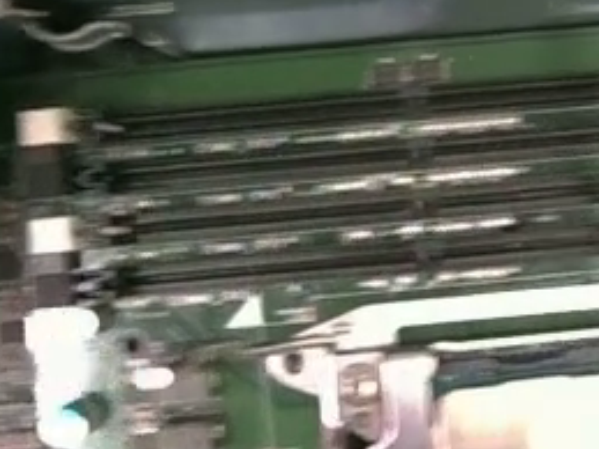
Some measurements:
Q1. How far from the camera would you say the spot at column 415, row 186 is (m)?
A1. 0.184

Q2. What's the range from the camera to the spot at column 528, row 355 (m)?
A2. 0.180

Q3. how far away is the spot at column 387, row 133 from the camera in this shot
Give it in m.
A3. 0.184

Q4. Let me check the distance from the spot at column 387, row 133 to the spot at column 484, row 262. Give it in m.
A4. 0.033

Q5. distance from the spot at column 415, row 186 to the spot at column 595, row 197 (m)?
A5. 0.037

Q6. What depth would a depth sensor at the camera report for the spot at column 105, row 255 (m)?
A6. 0.182

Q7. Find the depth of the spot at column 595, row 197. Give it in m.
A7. 0.181

